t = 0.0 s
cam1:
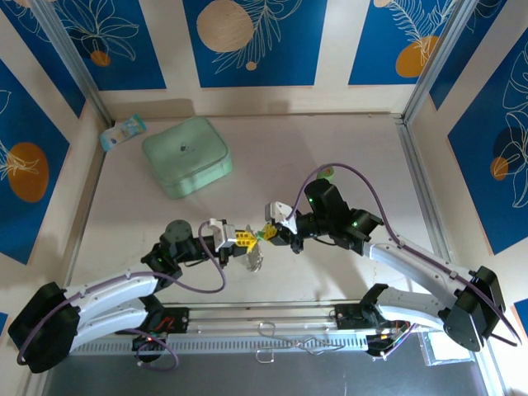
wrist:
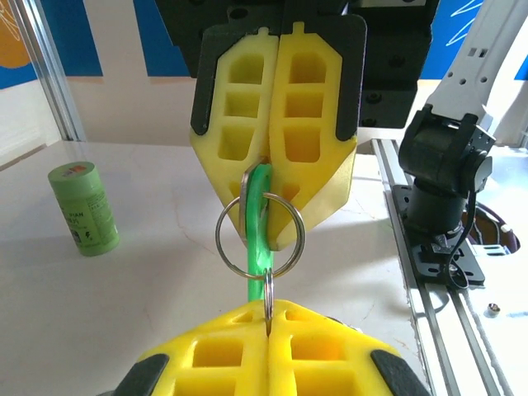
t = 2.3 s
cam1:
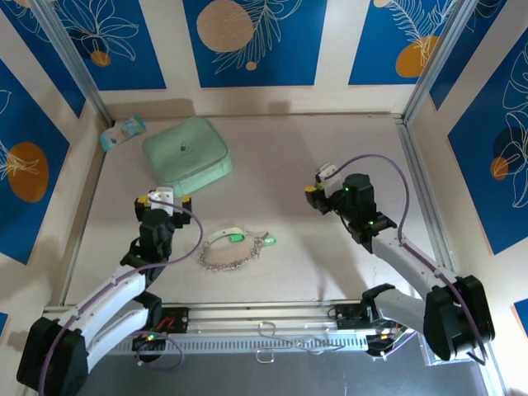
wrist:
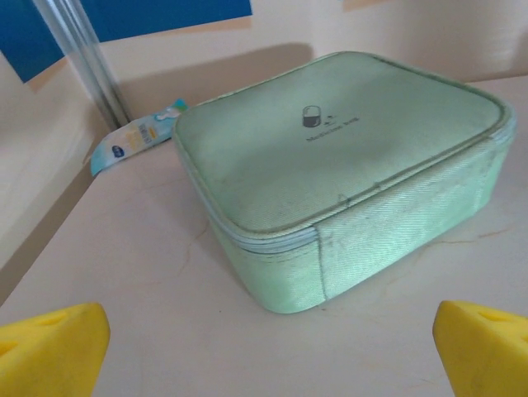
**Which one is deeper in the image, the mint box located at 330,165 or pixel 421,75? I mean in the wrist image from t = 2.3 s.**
pixel 421,75

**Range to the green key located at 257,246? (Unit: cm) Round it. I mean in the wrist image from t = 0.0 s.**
9

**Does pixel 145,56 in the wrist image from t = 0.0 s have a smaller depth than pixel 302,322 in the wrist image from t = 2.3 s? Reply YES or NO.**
NO

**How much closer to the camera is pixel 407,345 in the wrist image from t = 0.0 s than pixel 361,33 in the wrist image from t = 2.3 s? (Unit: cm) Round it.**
19

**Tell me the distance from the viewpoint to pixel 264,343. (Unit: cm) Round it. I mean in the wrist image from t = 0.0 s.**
7

